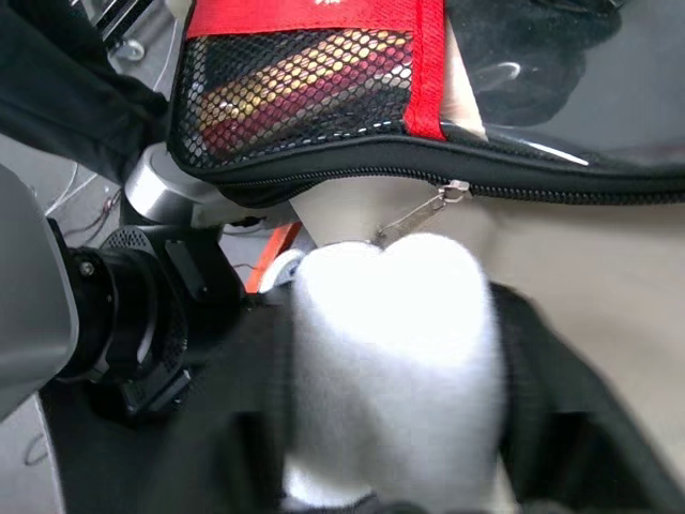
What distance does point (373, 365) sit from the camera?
0.073 metres

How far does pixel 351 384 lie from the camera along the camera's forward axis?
7.3 centimetres

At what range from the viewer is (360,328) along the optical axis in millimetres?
75

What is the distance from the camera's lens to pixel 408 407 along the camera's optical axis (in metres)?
0.070

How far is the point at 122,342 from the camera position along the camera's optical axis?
175 millimetres

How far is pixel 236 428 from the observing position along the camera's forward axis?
0.201 feet

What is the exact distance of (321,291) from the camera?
81 millimetres

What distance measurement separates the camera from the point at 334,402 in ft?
0.242

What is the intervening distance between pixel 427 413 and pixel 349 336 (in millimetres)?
18

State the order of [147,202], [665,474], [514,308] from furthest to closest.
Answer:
[147,202], [514,308], [665,474]

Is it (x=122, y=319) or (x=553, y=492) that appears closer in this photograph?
(x=553, y=492)

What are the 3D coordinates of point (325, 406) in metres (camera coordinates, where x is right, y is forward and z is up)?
(-0.002, 0.074, -0.026)

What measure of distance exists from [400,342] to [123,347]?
5.74 inches

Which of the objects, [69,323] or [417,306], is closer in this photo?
[417,306]

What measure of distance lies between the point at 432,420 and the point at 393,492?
0.015 m

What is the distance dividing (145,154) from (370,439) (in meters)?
0.319

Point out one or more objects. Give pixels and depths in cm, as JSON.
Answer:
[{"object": "white fluffy charm", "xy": [390, 322], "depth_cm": 7.4}]

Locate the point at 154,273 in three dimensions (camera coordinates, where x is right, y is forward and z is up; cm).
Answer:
(-8.4, 19.4, -0.8)
